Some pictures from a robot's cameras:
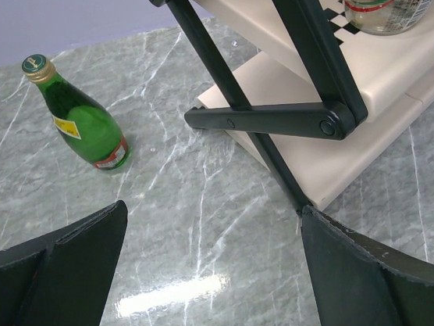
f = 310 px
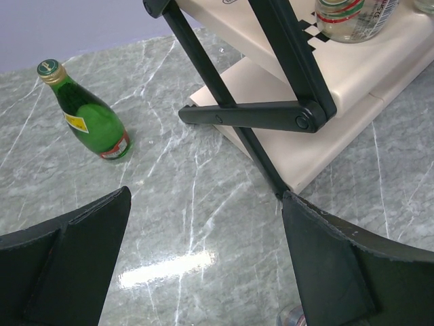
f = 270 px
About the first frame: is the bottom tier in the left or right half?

right

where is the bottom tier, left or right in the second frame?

right

